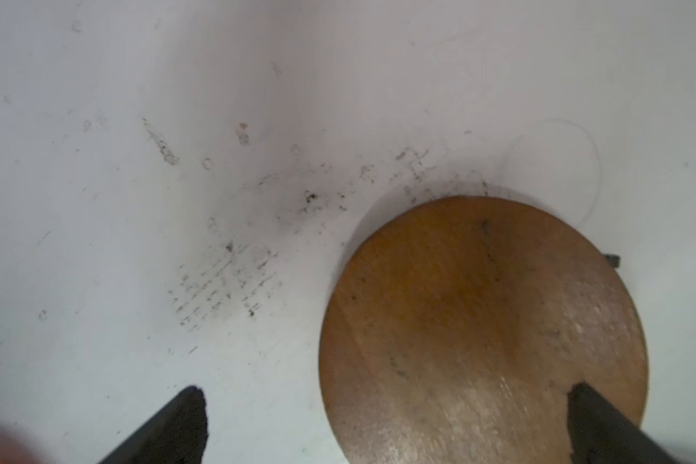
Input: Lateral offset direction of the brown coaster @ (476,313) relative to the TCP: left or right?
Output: Right
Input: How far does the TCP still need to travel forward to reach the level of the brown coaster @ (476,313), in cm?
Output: 3.2 cm
